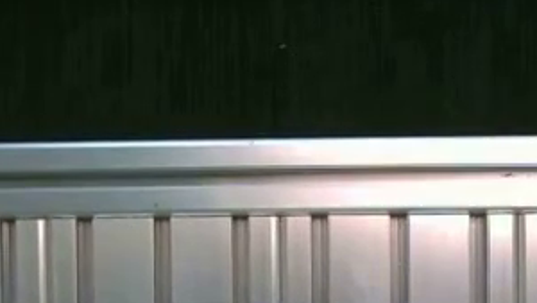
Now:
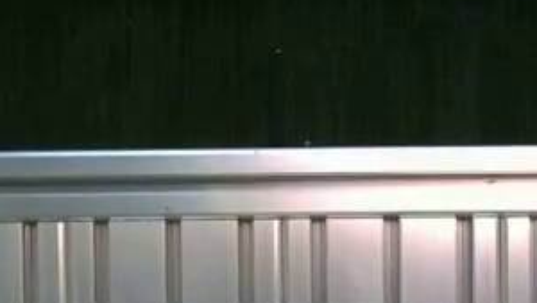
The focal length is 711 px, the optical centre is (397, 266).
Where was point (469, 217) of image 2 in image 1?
[484, 214]
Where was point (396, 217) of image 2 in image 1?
[404, 214]
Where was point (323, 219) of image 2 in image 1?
[324, 216]
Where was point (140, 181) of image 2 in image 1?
[126, 175]
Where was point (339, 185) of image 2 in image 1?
[342, 179]
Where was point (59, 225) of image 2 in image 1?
[40, 222]
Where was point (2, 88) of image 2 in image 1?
[1, 86]
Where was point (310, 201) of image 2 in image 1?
[310, 197]
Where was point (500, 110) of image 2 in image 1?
[510, 107]
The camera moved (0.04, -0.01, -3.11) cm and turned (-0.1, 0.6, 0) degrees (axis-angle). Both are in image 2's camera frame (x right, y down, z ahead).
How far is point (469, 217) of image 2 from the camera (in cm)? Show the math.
In image 1: (484, 214)
Lens distortion: small
Without the rotation = (484, 214) rotated by (0.1, -0.6, 0) degrees = (476, 213)
Shift in x = 476 - 469 = 7 px, too small to triangulate
Depth: about 38.6 cm
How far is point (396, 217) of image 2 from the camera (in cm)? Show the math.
In image 1: (404, 214)
Lens distortion: small
Without the rotation = (404, 214) rotated by (0.1, -0.6, 0) degrees = (397, 213)
Shift in y = 213 - 217 = -4 px, too small to triangulate
Depth: about 38.6 cm
